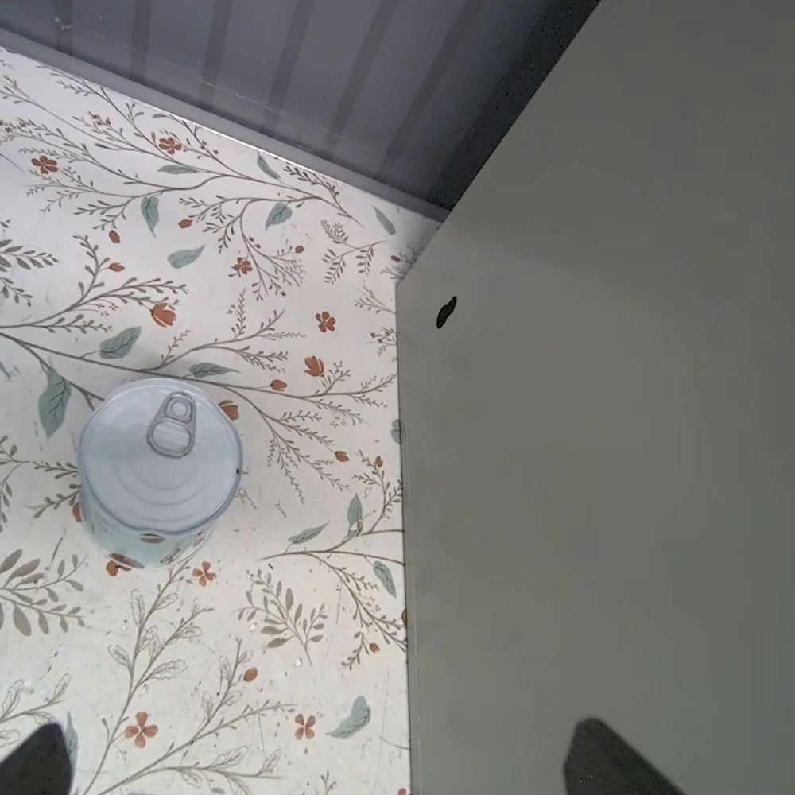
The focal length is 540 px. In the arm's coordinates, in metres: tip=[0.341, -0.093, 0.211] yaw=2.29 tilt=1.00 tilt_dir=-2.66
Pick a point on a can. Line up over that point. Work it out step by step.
Can: at (161, 451)
Going straight down, the gripper lands at: (170, 753)
Error right in the picture ≈ -0.025 m
Error up in the picture ≈ 0.117 m
Picture right, in the arm's axes = (cos(yaw), sin(yaw)) = (cos(2.29), sin(2.29)) = (-0.659, 0.752)
Picture up, in the arm's axes = (-sin(yaw), cos(yaw)) = (-0.752, -0.659)
Move = error right × picture right + error up × picture up = -0.025 × (-0.659, 0.752) + 0.117 × (-0.752, -0.659) = (-0.072, -0.096) m
Goal = tip + move = (0.341, -0.093) + (-0.072, -0.096) = (0.269, -0.189) m
Distance to move = √((-0.072)² + (-0.096)²) = 0.120 m
Already lined up (within 0.02 m)? 0.120 ≥ 0.02, so no
